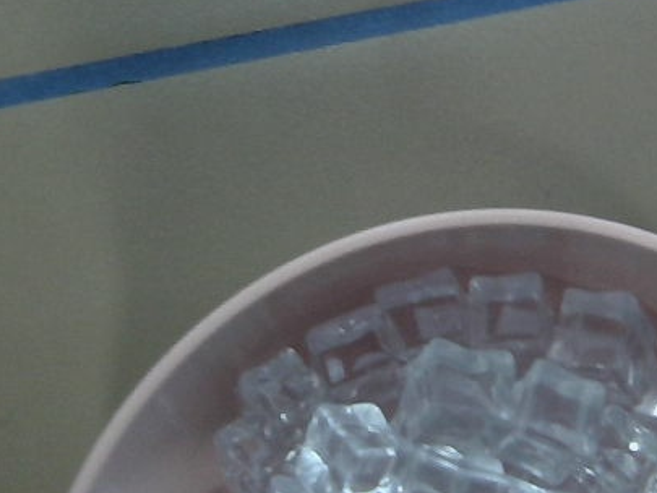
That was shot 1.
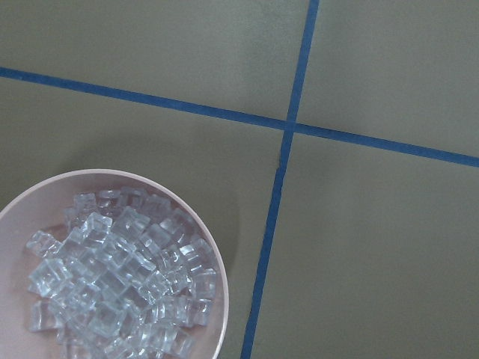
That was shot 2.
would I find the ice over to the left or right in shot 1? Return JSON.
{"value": "right"}

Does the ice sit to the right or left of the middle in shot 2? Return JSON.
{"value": "left"}

